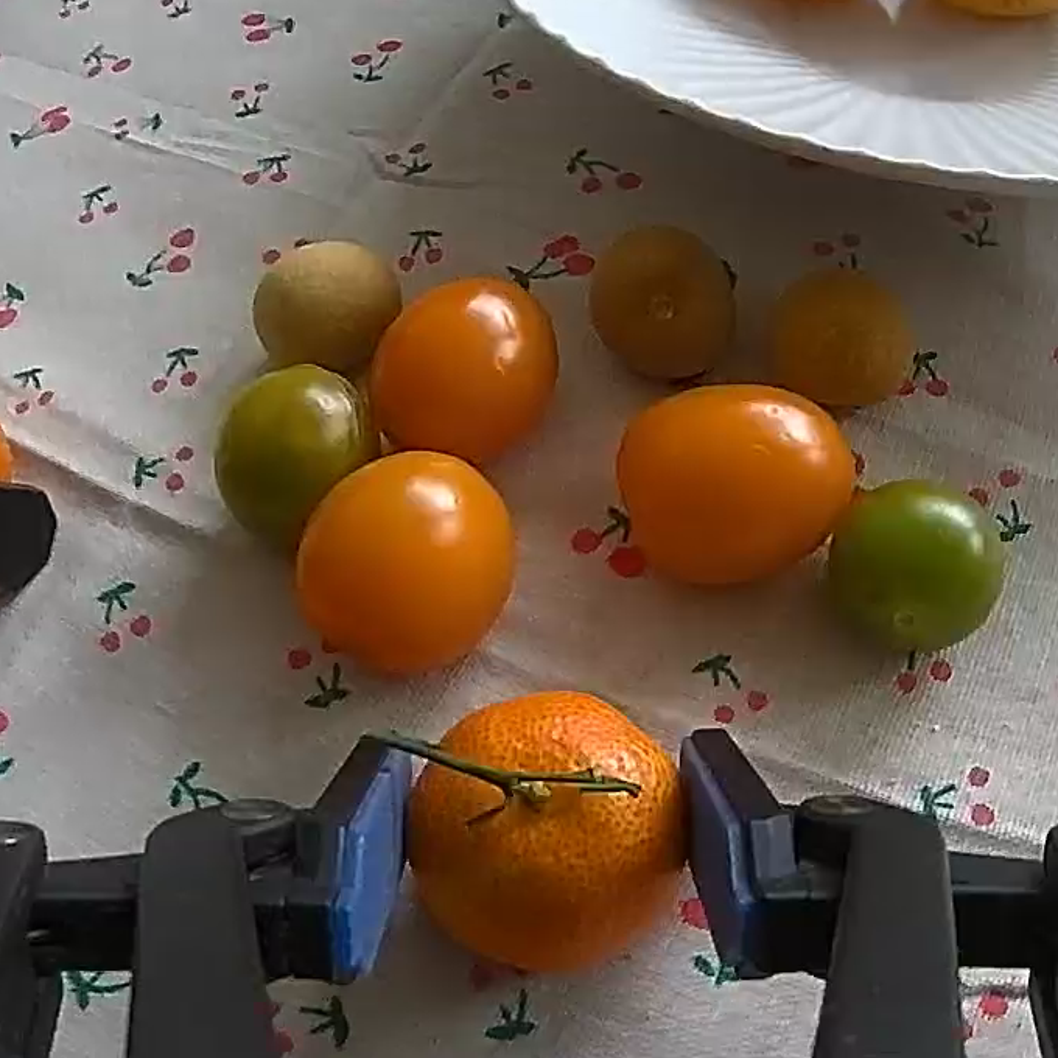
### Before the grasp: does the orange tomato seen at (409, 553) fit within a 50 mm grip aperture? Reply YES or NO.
YES

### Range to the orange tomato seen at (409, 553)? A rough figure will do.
~171 mm

